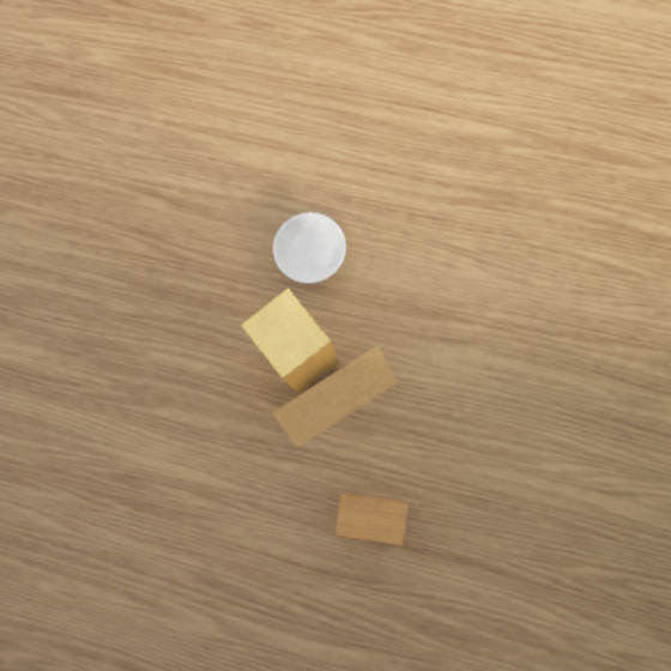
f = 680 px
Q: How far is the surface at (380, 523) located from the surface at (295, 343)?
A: ~19 cm.
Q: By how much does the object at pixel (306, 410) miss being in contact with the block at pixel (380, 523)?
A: ~6 cm.
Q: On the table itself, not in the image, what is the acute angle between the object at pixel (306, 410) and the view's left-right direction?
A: ~33 degrees.
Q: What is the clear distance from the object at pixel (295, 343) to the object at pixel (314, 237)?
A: ~4 cm.
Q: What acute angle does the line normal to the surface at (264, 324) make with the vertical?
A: ~0 degrees.
